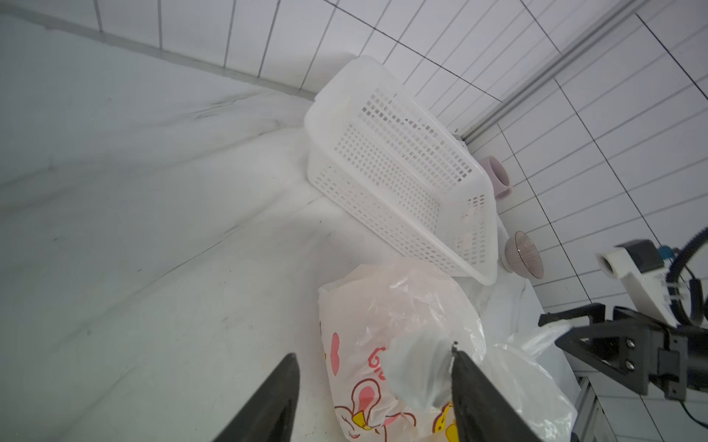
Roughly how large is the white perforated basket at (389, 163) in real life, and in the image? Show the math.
Actual size ≈ 35.2 cm
Edge pixels: (317, 95), (496, 272)
Size in pixels = sqrt((496 - 317)^2 + (272 - 95)^2) = 252 px
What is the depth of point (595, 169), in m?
0.609
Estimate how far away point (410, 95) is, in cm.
46.4
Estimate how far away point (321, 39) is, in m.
0.412
